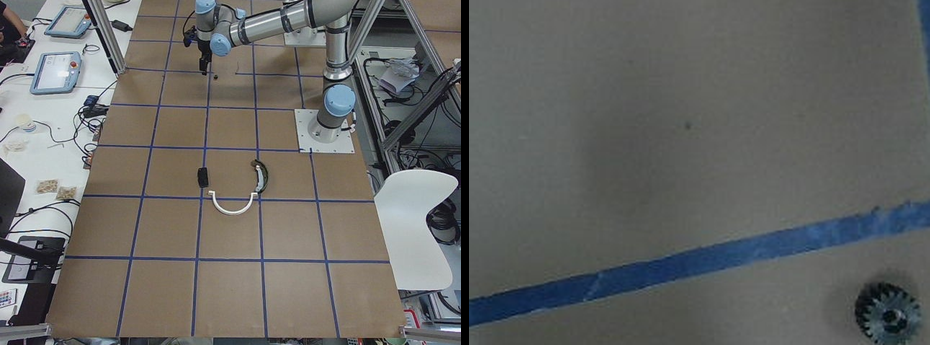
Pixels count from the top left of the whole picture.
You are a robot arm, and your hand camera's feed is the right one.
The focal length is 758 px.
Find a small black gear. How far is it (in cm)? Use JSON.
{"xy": [886, 318], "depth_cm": 28.1}
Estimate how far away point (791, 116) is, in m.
0.28
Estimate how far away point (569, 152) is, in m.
0.28
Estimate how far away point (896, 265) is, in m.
0.28
